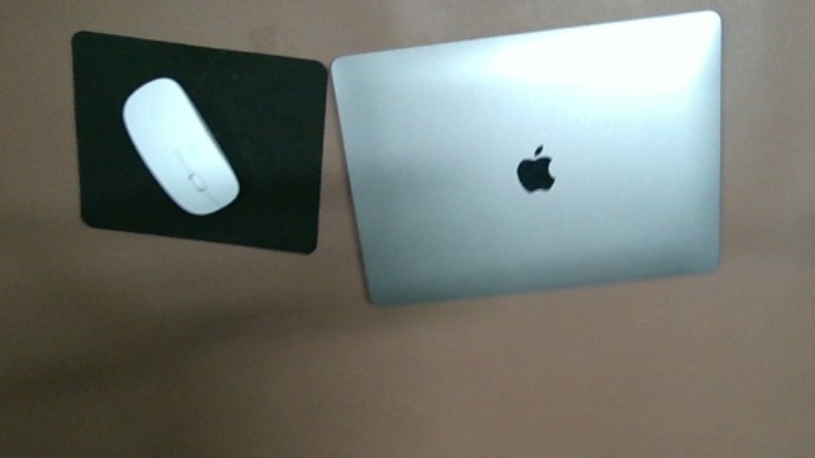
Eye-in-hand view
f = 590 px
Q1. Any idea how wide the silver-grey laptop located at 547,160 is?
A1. 0.210 meters, roughly.

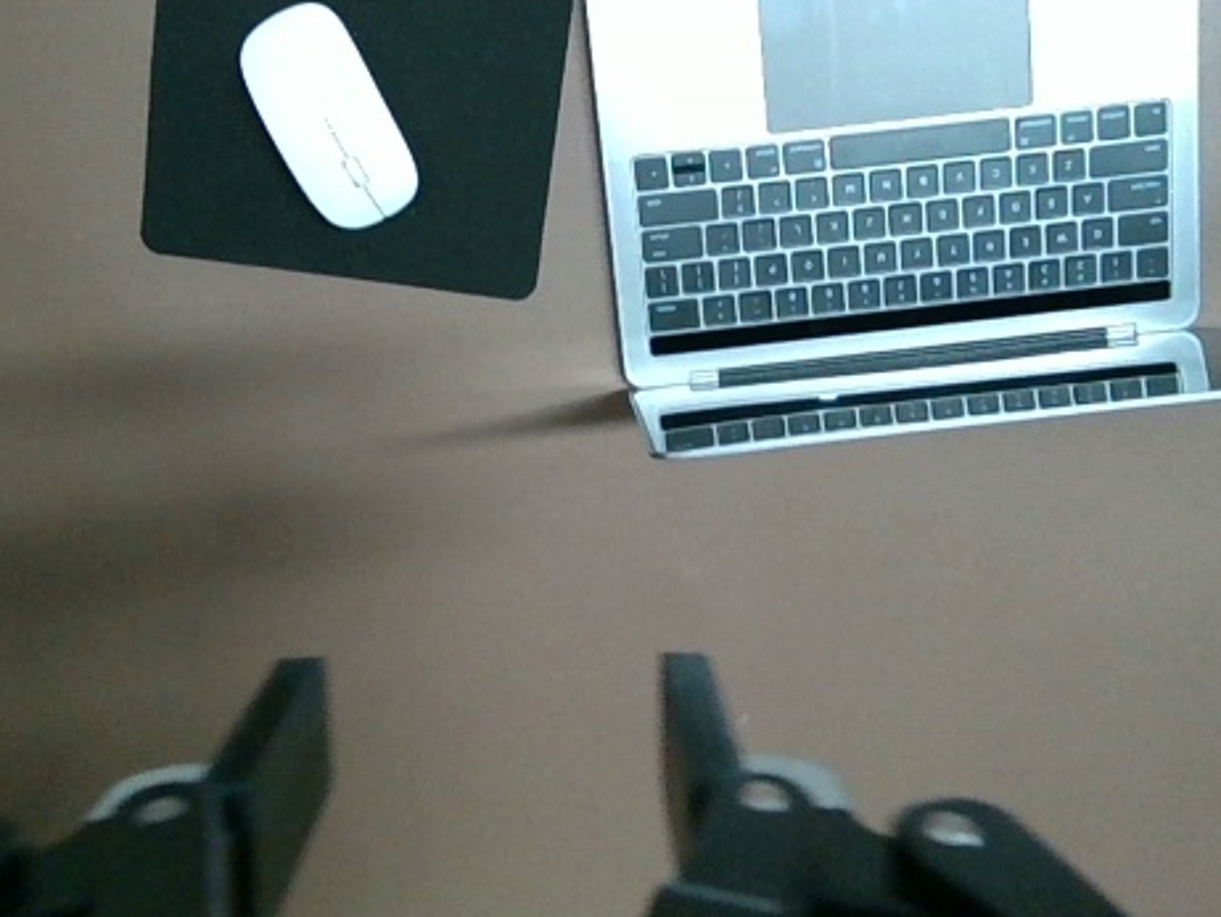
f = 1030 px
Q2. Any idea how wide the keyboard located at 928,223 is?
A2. 0.099 meters, roughly.

